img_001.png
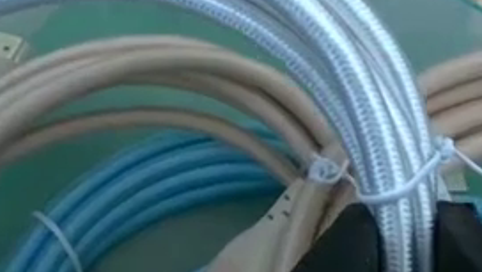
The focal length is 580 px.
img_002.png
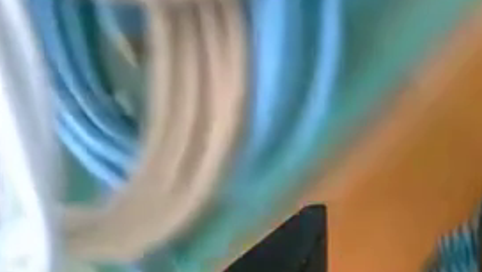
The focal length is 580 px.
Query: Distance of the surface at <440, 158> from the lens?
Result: around 16.8 centimeters
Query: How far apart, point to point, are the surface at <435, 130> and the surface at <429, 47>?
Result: around 2.5 centimeters
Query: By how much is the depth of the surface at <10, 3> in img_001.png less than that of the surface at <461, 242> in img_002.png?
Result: 5.8 centimeters
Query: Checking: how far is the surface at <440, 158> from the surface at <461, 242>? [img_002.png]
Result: around 2.7 centimeters
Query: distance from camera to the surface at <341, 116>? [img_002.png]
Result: around 17.8 centimeters
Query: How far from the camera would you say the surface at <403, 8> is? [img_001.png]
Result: around 21.1 centimeters
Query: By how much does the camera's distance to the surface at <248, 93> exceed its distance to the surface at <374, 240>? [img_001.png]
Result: around 5.7 centimeters
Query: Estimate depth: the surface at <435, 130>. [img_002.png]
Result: around 16.7 centimeters
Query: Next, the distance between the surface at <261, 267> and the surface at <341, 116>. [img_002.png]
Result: around 10.8 centimeters
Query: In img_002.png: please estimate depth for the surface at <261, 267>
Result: around 7.7 centimeters
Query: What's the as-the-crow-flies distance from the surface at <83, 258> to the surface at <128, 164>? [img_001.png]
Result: around 3.1 centimeters
